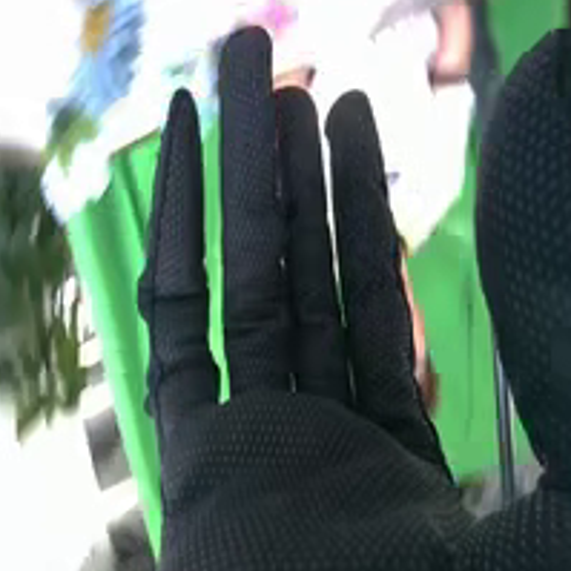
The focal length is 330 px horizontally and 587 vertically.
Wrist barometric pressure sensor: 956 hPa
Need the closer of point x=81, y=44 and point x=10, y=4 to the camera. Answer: point x=10, y=4
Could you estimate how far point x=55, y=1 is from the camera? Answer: 4.3 inches
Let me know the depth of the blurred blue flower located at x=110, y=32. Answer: 5.3 inches
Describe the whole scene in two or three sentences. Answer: A hand in a black, dotted-texture glove is held up close to the camera with its fingers extended. Behind it are bright green surfaces, overexposed white areas and some blurred, colorful shapes that look like flowers. Dark green foliage appears blurred along the left side.
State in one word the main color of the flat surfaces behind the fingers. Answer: Green
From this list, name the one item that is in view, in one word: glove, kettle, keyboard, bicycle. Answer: Glove
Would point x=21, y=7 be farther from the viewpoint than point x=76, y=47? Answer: no
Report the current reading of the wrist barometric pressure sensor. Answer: 956 hPa
